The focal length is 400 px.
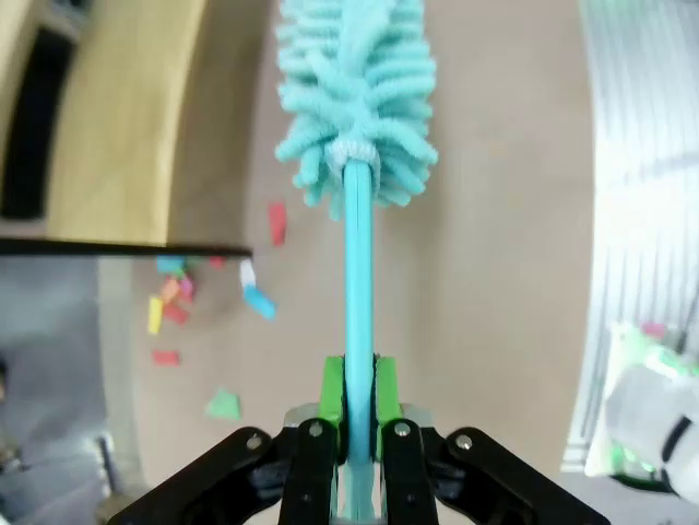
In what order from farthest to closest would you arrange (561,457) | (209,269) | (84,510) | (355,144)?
(84,510)
(209,269)
(561,457)
(355,144)

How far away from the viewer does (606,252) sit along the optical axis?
0.499m

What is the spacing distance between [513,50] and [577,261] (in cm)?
25.3

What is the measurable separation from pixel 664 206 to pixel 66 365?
2.393 meters

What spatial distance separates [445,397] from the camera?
41.9 cm

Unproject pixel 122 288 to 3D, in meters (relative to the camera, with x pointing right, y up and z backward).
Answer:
(-1.056, -0.084, -1.597)

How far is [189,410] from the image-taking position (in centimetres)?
49.4

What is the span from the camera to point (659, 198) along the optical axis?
1.556 feet

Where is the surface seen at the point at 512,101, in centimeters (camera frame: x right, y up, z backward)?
(17.7, 18.9, -39.4)

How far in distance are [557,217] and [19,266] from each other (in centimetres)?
247.0

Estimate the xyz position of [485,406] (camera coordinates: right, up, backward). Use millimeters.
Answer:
(146, -152, -409)

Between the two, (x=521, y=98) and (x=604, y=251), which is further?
(x=604, y=251)

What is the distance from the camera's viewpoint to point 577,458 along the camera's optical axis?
50.7 centimetres

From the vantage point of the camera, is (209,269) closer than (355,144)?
No

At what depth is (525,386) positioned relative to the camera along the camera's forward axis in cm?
39.9

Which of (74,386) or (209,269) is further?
(74,386)

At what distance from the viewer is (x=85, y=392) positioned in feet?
5.466

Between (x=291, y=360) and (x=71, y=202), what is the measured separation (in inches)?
12.18

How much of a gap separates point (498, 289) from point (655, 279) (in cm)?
31.0

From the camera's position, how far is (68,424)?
1.780 metres

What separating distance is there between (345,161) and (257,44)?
440 millimetres

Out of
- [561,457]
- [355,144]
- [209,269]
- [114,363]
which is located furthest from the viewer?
[114,363]

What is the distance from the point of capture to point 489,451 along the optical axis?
94 millimetres
